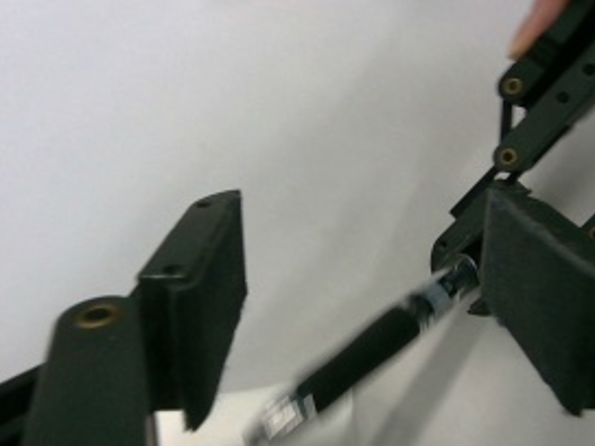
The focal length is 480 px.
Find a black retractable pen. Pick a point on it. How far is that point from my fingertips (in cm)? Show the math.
Where the fingertips would meet: at (366, 224), depth ≈ 11.4 cm
Black retractable pen: at (412, 318), depth ≈ 15.6 cm
Ahead = object depth - fingertip depth = 15.6 - 11.4 = 4.2 cm
Right of the fingertips ≈ 1.9 cm
Down from the fingertips ≈ 3.4 cm
Total distance = √(ahead² + right² + down²) = √(4.2² + 1.9² + 3.4²) = 5.7 cm
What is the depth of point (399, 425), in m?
0.168
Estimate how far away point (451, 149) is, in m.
0.228
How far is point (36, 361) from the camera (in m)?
0.185
